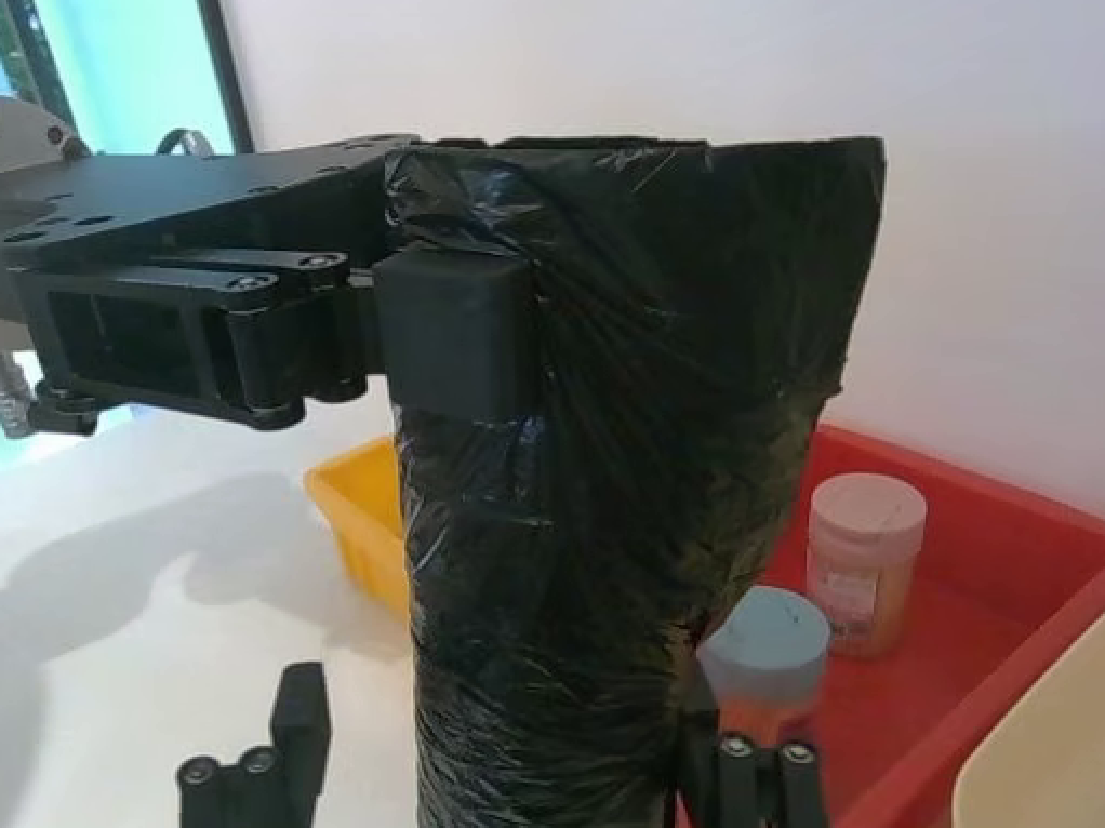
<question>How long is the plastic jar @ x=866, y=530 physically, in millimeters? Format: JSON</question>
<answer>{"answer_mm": 88}</answer>
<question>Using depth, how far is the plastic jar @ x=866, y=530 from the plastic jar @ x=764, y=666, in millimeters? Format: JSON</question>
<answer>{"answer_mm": 103}</answer>
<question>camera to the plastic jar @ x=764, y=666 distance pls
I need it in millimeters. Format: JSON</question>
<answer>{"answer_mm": 319}</answer>
